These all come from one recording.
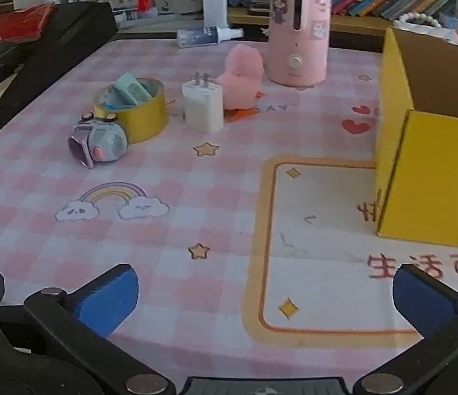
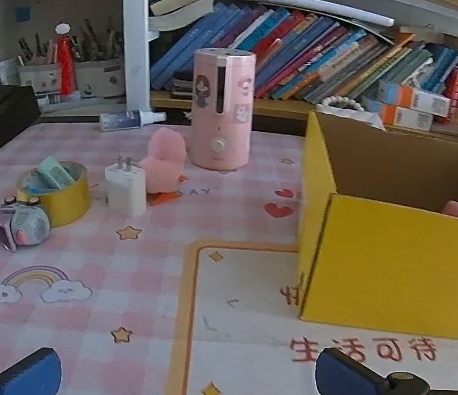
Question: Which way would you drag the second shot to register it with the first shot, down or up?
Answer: up

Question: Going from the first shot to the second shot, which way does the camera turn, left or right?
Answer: right

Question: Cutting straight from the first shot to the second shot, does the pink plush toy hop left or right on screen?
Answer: left

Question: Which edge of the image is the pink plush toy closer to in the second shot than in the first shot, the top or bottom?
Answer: bottom

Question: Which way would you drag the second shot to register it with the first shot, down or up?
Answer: up

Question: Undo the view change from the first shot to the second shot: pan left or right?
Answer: left

